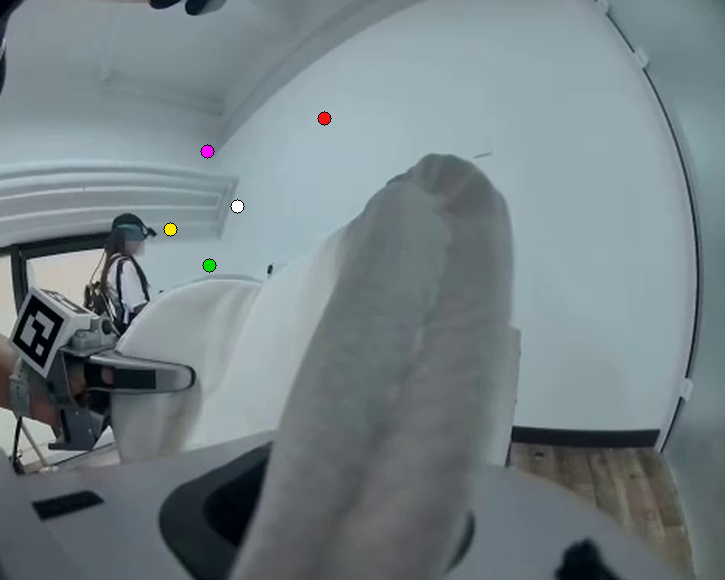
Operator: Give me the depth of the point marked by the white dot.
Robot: 2.07 meters.
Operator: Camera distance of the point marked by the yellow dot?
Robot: 1.89 meters.
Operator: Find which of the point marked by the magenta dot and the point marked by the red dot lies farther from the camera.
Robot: The point marked by the magenta dot.
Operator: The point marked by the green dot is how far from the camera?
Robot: 2.24 meters.
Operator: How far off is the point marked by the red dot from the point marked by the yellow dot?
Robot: 1.84 meters.
